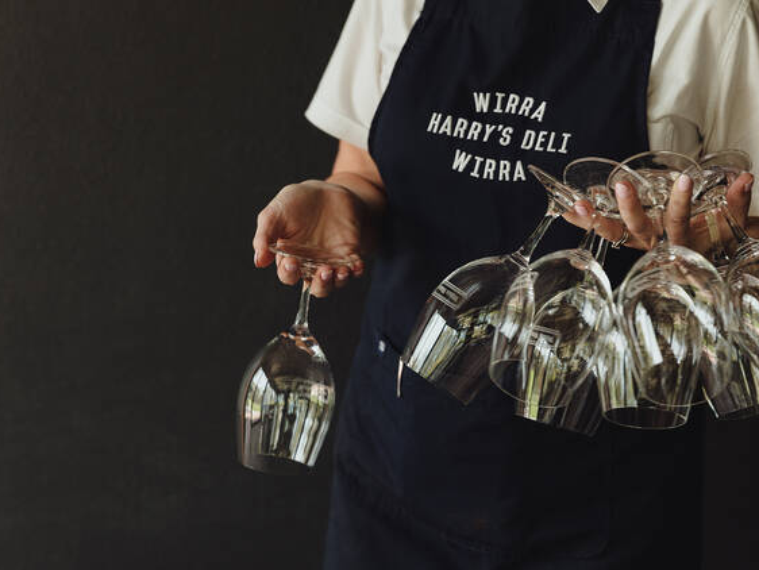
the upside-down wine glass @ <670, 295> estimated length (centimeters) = 19.5
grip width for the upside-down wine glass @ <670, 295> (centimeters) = 7.8
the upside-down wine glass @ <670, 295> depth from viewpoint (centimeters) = 107.5
